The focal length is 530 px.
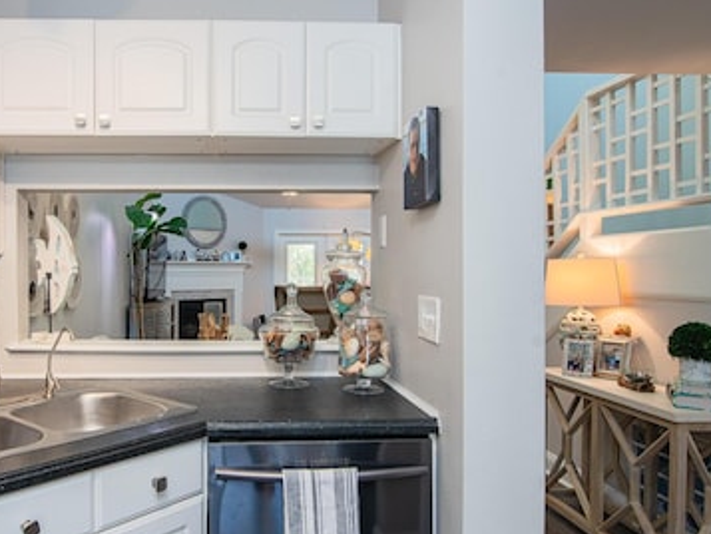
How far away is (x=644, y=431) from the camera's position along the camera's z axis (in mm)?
3004

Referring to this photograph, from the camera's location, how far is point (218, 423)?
1.49 m

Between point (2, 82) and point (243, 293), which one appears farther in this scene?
point (243, 293)

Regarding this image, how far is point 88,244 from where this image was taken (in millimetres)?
2321

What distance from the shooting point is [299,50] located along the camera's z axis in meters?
1.90

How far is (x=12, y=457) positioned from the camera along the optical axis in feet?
3.61

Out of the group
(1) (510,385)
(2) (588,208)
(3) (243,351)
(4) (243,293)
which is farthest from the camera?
(2) (588,208)

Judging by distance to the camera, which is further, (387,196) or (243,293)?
(243,293)

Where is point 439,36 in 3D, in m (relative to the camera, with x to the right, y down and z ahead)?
(0.22, -0.68, 1.66)

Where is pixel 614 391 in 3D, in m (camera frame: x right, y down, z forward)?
(1.19, 0.60, 2.87)

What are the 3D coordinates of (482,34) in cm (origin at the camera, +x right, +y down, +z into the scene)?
(31, -61, 150)

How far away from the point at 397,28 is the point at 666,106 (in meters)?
1.85

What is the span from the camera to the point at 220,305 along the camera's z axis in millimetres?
2395

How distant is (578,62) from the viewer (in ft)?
8.13

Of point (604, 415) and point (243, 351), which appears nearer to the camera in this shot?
point (243, 351)

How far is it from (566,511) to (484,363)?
2.24m

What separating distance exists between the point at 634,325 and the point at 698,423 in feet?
2.51

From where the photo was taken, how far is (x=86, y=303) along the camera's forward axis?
2.24 metres

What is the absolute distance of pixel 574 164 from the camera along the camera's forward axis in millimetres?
3818

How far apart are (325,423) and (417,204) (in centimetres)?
73

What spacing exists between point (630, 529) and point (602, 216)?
1.70m

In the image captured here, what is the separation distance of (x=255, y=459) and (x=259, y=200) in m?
1.31

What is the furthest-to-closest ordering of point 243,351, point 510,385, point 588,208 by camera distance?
point 588,208 → point 243,351 → point 510,385
